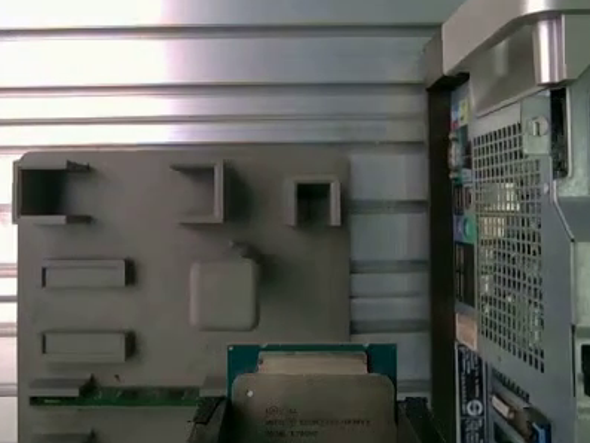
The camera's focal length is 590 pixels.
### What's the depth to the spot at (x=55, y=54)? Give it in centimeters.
Seen from the camera, the spot at (x=55, y=54) lies at a depth of 38.7 cm.

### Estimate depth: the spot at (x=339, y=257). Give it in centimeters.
The spot at (x=339, y=257) is at a depth of 39.0 cm.

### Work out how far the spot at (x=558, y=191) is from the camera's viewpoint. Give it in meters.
The spot at (x=558, y=191) lies at roughly 0.241 m from the camera.

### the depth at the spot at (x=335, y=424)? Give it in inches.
The spot at (x=335, y=424) sits 6.1 in from the camera.

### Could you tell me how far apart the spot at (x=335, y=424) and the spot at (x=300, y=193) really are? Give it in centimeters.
The straight-line distance between the spot at (x=335, y=424) and the spot at (x=300, y=193) is 22.5 cm.

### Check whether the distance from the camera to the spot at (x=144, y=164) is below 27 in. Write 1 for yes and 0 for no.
1

